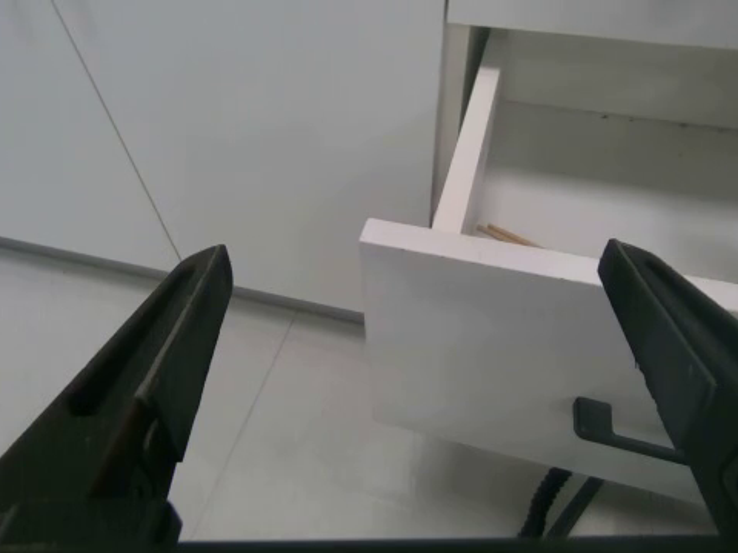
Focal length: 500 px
**Question:** Of the spot at column 440, row 281 and the spot at column 571, row 71, which one is farther from the camera?
**Answer:** The spot at column 571, row 71.

**Question:** Depth estimate for the spot at column 93, row 131, please. [centimeters]
**Answer:** 60.4 centimeters.

**Question:** What distance separates the spot at column 492, row 22 from the camera in centimeters?
**Answer:** 40.0 centimeters.

**Question:** What is the depth separation between the spot at column 382, row 361 and the spot at column 291, row 378, the farther of the two in centimeters?
**Answer:** 42.2 centimeters.

